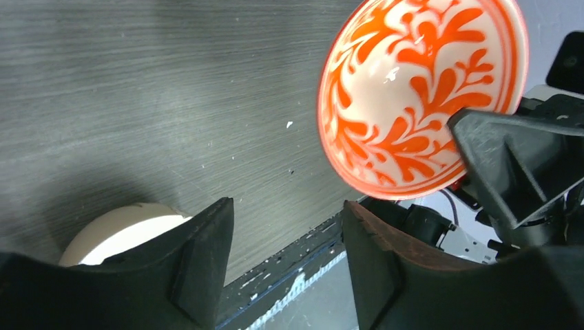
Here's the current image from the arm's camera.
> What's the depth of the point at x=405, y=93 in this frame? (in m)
0.191 m.
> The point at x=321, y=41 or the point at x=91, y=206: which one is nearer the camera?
The point at x=91, y=206.
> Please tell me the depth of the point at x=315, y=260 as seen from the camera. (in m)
0.517 m.
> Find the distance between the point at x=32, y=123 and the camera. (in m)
0.183 m.
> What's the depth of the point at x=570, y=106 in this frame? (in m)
0.197 m.
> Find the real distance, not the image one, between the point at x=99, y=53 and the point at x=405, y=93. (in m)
0.203 m.
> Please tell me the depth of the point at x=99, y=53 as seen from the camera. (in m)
0.195 m.
